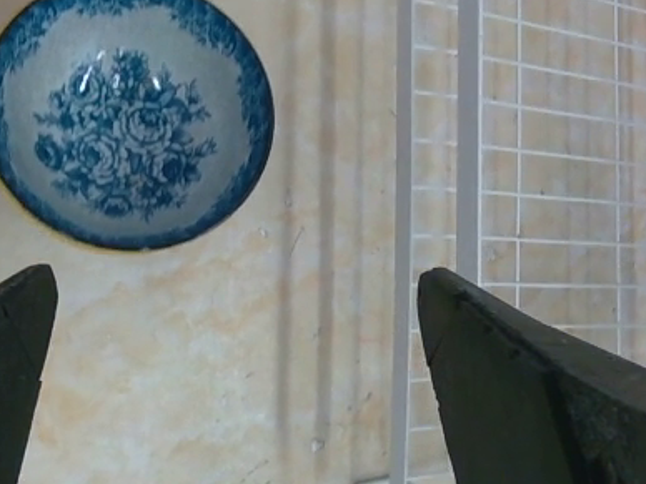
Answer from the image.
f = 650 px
How far are the fingers' ends from the blue flowered bowl at column 127, row 100 in inches? Reply in plain English.
7 inches, roughly.
How far must you still advance to be level with the dish rack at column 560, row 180 in inches? Reply in plain English.
9 inches ahead.
To center the gripper on the dish rack, go left or right? Reply in plain English.
Right, judging by the image.
